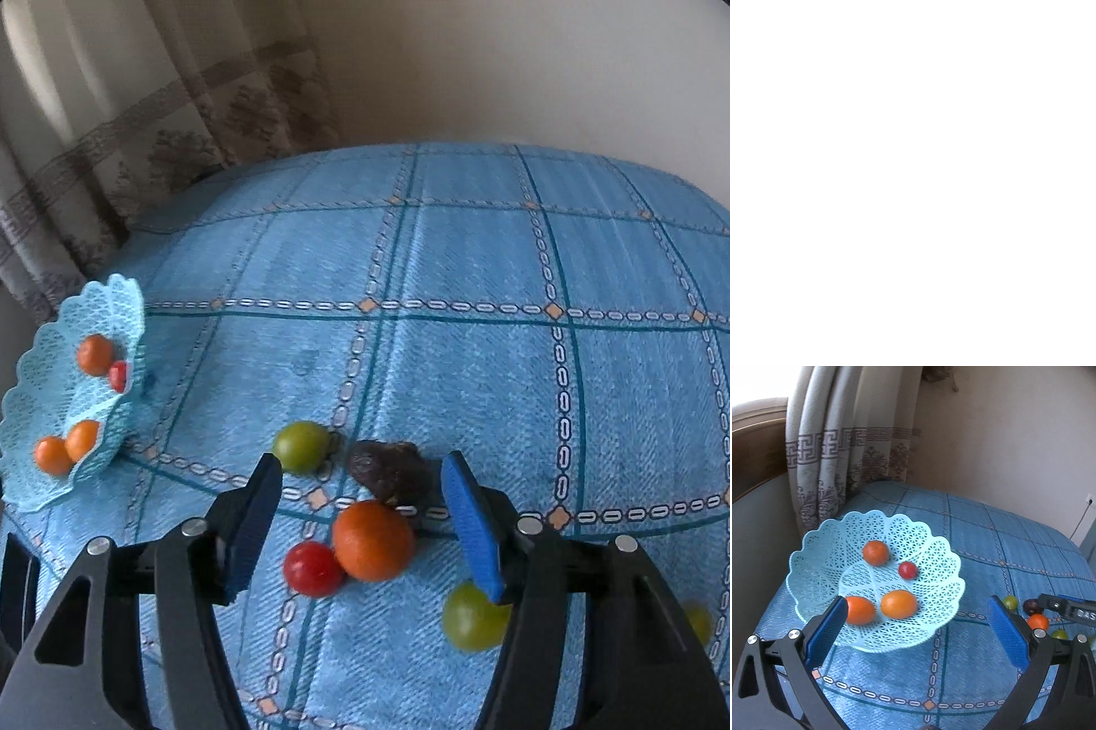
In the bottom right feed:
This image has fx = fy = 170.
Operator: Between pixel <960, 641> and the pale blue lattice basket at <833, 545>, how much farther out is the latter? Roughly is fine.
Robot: 2 inches
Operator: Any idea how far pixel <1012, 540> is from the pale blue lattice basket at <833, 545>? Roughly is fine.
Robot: 16 inches
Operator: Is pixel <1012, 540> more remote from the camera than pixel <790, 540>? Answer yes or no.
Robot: Yes
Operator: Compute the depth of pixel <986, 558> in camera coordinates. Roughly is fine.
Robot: 13 inches
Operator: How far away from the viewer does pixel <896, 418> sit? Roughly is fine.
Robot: 21 inches
